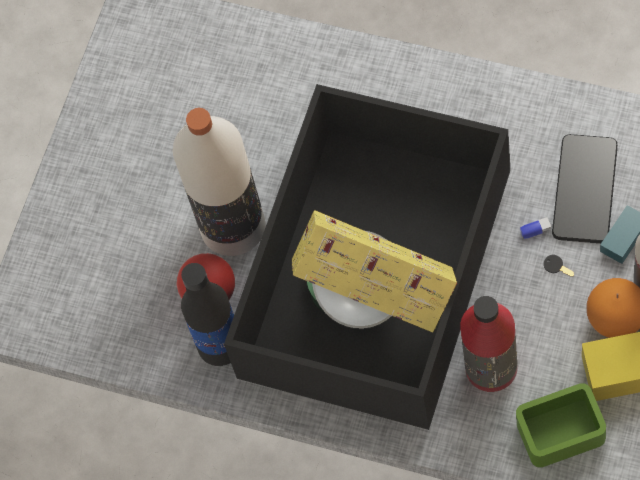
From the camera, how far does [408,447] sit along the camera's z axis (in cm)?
291.8

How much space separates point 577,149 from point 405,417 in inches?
17.41

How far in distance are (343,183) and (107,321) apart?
36.4 cm

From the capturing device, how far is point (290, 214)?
3.009 m

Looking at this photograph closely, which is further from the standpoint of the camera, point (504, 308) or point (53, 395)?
point (53, 395)

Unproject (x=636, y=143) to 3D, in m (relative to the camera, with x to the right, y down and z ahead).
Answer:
(0.421, -0.128, 3.062)

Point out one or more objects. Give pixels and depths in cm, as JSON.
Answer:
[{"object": "phone", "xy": [584, 188], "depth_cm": 303.3}, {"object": "key", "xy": [556, 265], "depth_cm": 299.7}]

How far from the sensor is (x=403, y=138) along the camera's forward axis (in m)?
3.057

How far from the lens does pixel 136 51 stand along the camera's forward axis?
3.198 metres

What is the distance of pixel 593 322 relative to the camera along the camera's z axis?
9.565 ft

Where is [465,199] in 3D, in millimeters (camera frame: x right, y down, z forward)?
(193, -54, 3050)

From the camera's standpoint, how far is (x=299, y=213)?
305.7 cm

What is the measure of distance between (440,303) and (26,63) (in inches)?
55.37

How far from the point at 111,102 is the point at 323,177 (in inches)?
12.65

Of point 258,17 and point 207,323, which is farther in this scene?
point 258,17

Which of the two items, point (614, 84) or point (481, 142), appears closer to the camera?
point (481, 142)

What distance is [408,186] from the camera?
10.059 feet

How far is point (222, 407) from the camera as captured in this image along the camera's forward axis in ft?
9.730
